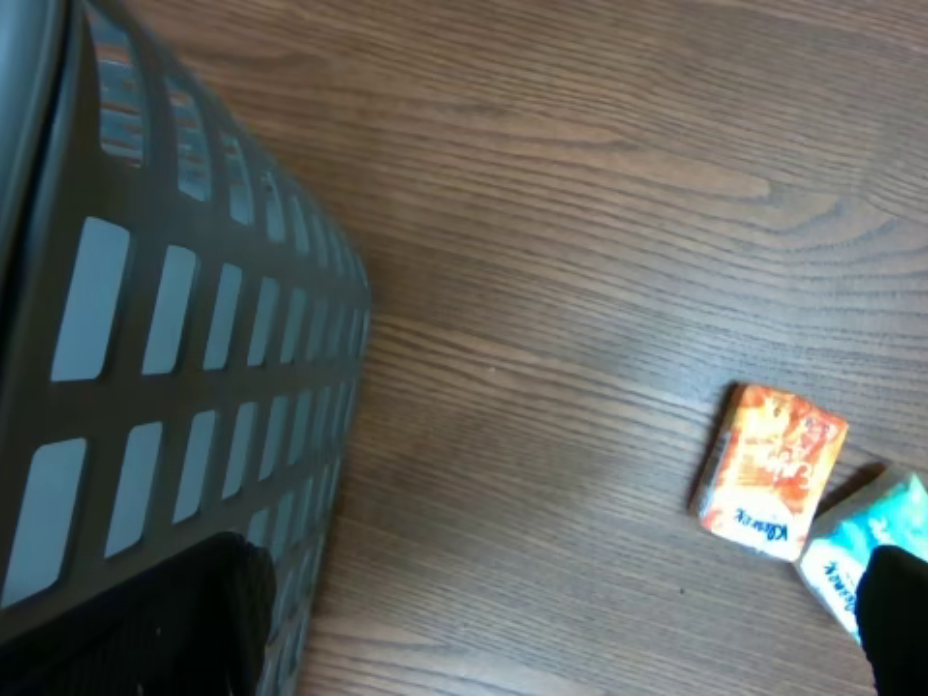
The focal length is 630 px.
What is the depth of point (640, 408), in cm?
33.3
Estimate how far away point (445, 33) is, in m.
0.34
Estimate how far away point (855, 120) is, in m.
0.33
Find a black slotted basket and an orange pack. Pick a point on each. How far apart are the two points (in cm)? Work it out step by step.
Black slotted basket: pixel (155, 302), depth ≈ 11.9 cm
Orange pack: pixel (782, 435), depth ≈ 30.6 cm
Offset in the image plane ≈ 19.2 cm
Depth offset = 30.6 − 11.9 = 18.7 cm
Straight-line distance = √(offset in the image plane² + depth offset²) = √(19.2² + 18.7²) = 26.8 cm
